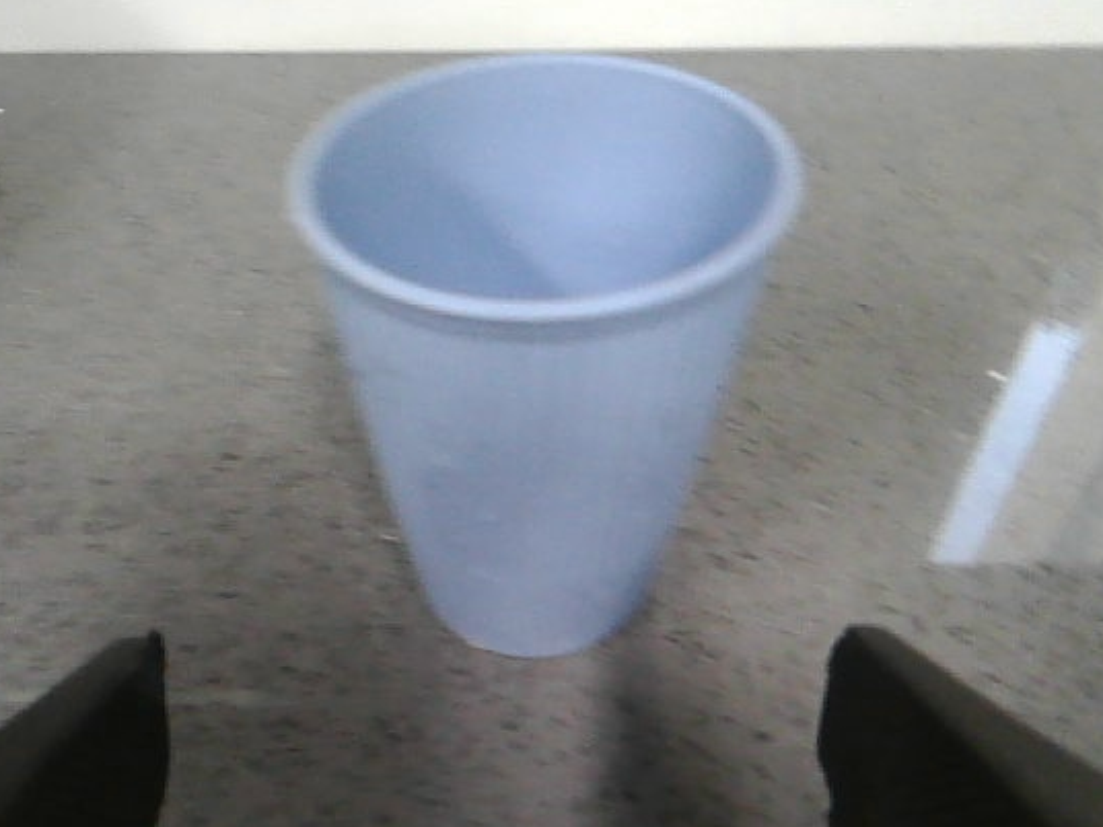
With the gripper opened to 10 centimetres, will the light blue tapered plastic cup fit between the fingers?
yep
